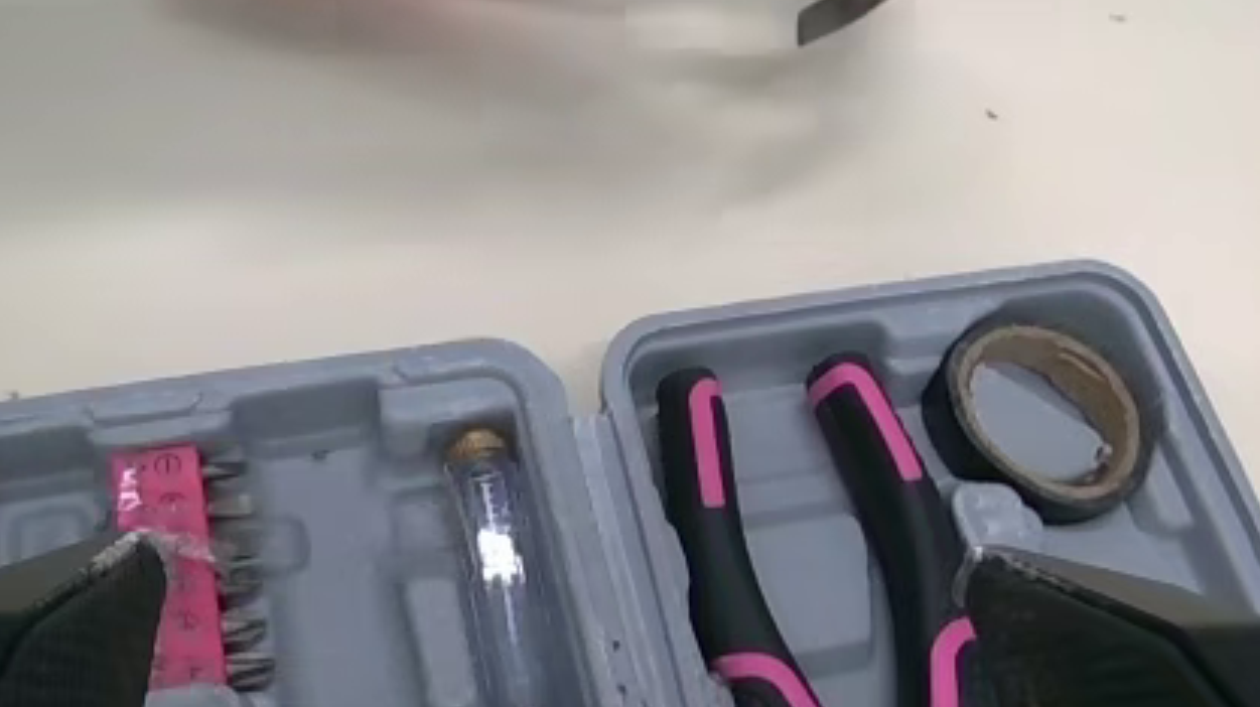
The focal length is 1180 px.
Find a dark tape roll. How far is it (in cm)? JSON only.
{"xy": [1056, 355], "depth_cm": 24.3}
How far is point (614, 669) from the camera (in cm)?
20.1
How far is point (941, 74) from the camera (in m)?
0.29
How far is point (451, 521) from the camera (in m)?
0.22
